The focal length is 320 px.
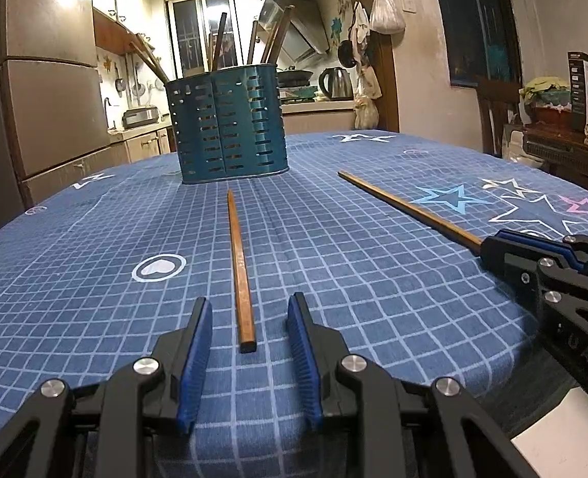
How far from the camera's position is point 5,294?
0.156 metres

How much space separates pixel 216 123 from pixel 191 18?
11.591 feet

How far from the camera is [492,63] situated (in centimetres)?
147.3

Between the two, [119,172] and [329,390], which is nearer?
[329,390]

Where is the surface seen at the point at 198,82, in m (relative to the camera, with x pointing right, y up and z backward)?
(-0.112, 0.192, -0.340)

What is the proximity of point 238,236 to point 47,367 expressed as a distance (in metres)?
0.143

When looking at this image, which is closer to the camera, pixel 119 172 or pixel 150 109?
pixel 119 172

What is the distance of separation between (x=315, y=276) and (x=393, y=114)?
57.43 inches

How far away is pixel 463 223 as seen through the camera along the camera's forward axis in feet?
0.670

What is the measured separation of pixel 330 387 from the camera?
0.253ft

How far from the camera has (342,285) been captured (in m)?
0.154

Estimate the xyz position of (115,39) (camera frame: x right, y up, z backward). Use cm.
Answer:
(-150.2, 176.5, -201.8)

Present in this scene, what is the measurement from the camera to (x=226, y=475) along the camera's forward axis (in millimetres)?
78

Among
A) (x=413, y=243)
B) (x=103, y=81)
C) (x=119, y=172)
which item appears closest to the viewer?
(x=413, y=243)

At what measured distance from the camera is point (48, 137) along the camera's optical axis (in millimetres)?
680

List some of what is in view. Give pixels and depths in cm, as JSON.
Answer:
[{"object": "blue slotted utensil holder", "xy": [229, 125], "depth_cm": 36.2}, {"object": "fridge", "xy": [44, 86], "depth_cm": 63.2}]

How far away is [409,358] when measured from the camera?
0.104 m

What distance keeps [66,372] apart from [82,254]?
0.145m
